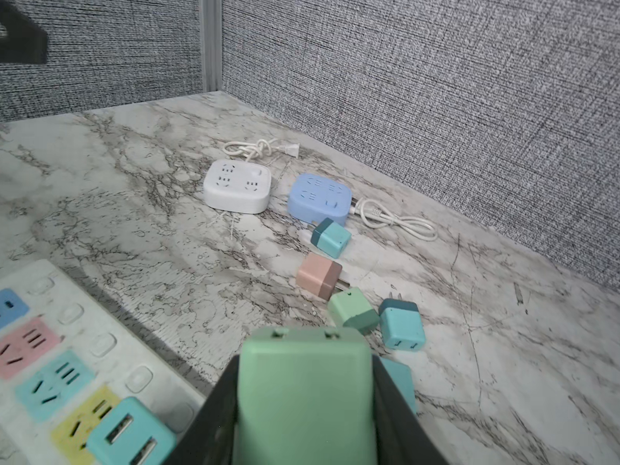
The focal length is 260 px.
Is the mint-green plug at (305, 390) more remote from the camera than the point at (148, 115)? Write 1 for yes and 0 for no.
0
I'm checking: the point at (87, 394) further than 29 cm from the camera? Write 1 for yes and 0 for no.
0
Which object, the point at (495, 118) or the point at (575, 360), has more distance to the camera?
point at (495, 118)
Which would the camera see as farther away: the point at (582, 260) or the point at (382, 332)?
point at (582, 260)
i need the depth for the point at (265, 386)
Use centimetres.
7.4
